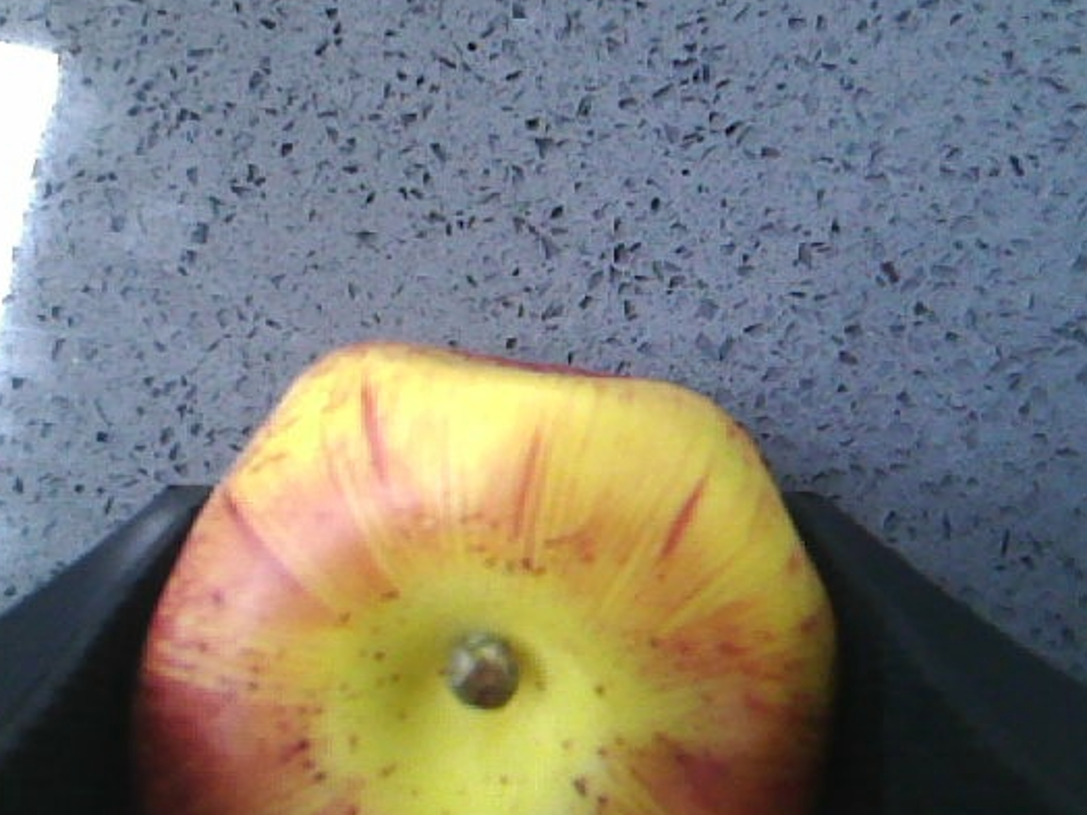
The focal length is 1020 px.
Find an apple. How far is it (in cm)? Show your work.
Position in the image: (486, 633)
Opposite edges: (164, 591), (822, 591)
Span in the image = 822 − 164 = 658 px
True span ≈ 5.9 cm
Distance from the camera = focal length × true span / span in the image = 1020 × 5.9 / 658 = 9.1 cm
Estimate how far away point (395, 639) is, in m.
0.091
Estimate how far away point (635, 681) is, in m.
0.091
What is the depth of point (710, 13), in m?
0.156
